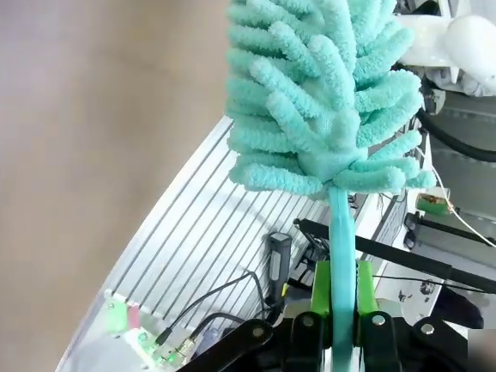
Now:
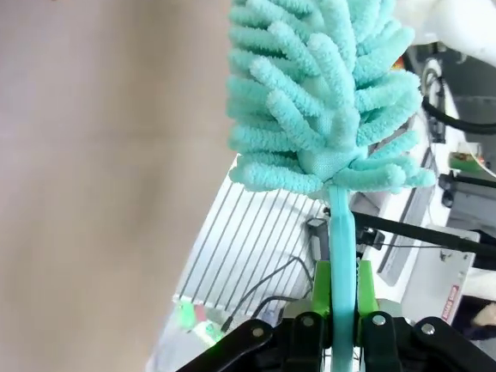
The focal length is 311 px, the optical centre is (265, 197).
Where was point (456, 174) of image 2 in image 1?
[421, 217]
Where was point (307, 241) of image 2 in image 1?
[266, 256]
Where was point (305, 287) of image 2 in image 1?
[256, 308]
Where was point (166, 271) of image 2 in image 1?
[101, 249]
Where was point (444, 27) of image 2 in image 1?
[458, 47]
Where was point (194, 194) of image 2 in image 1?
[156, 156]
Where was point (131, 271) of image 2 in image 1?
[56, 239]
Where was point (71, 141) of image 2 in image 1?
[26, 44]
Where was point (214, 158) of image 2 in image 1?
[190, 119]
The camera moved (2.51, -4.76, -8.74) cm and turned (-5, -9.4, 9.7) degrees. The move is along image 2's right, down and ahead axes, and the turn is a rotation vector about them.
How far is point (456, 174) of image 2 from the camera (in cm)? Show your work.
Same point in image 1: (421, 217)
Lens distortion: too large to triangulate
Estimated depth ≈ 117.2 cm
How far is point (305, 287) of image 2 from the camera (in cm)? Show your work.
Same point in image 1: (256, 308)
Lens distortion: too large to triangulate
Estimated depth ≈ 78.5 cm
